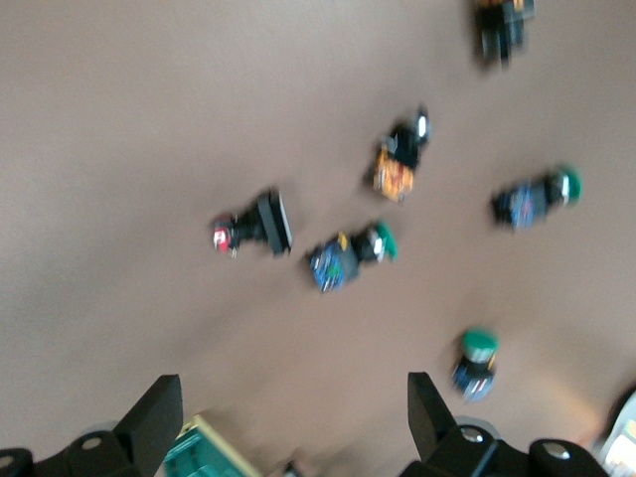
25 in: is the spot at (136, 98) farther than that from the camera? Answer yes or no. no
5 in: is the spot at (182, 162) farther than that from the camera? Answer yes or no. yes
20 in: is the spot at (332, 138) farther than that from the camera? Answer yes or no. no
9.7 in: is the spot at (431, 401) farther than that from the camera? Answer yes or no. no
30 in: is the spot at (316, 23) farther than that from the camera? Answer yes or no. no
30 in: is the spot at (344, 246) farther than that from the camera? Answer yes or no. no
